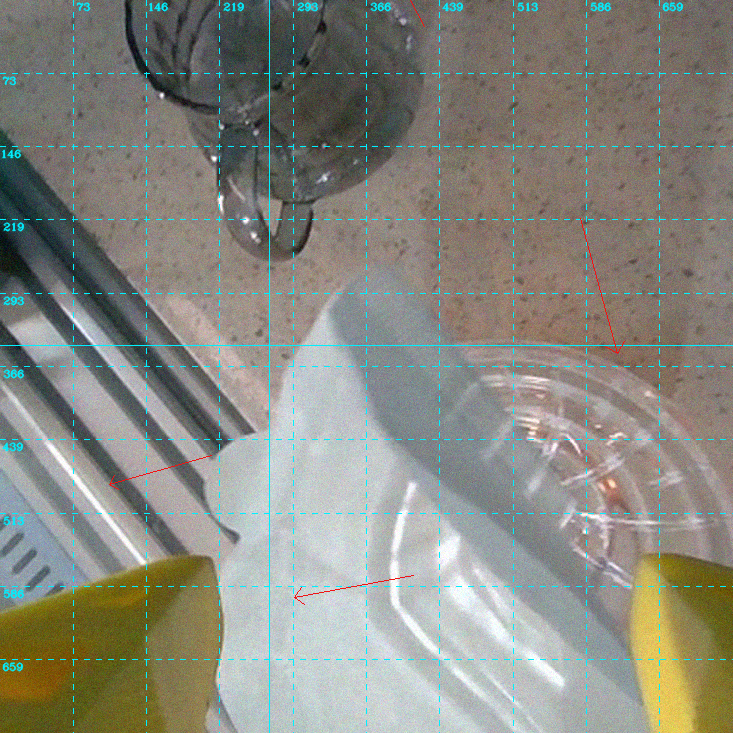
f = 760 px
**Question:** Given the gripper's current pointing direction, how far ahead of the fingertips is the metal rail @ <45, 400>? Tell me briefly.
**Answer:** Around 24.7 cm forward.

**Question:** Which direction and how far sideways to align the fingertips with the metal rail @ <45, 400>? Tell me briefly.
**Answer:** From here, 18.5 cm to the left.

